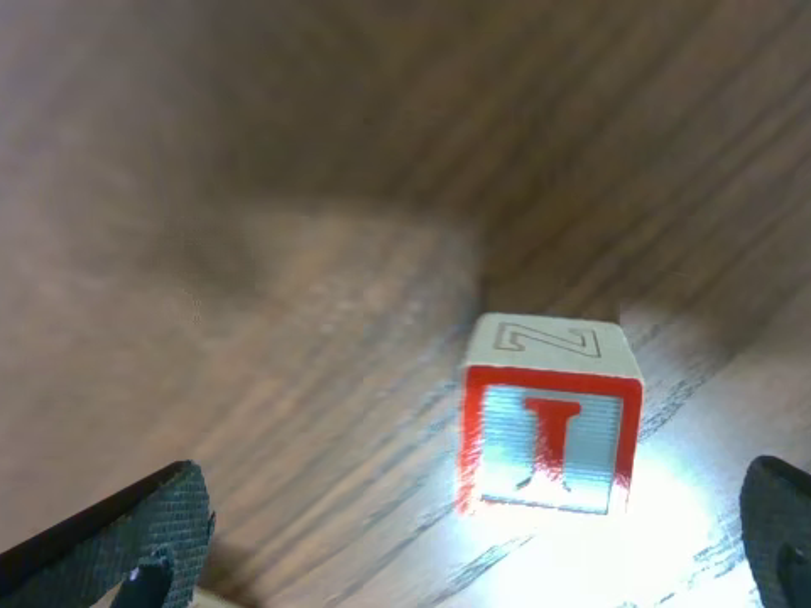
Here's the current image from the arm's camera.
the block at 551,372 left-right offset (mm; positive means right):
14
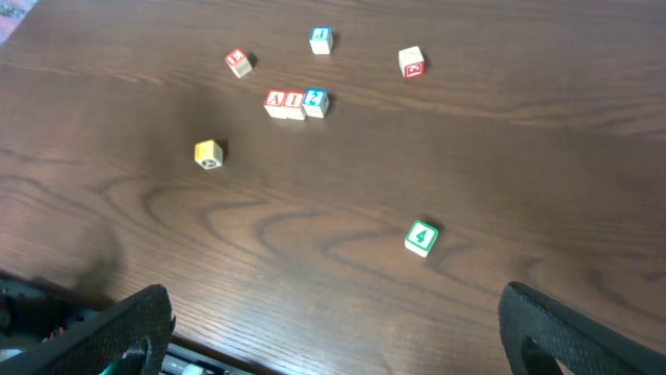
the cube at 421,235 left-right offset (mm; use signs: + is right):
106
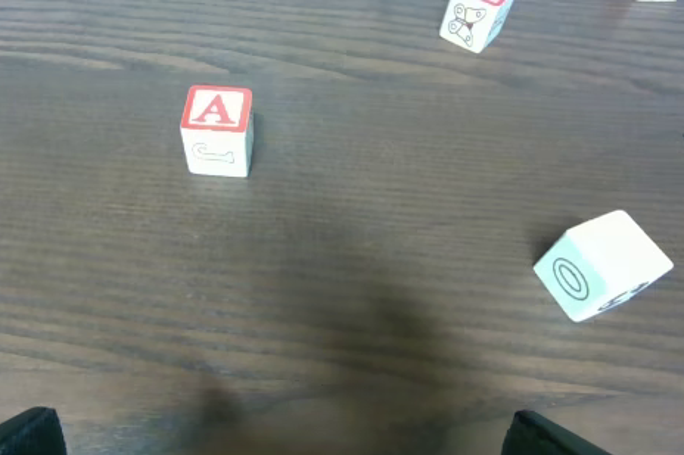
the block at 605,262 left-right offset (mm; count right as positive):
126
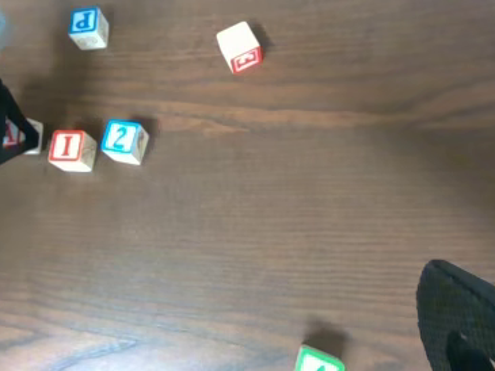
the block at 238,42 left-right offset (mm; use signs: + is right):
35
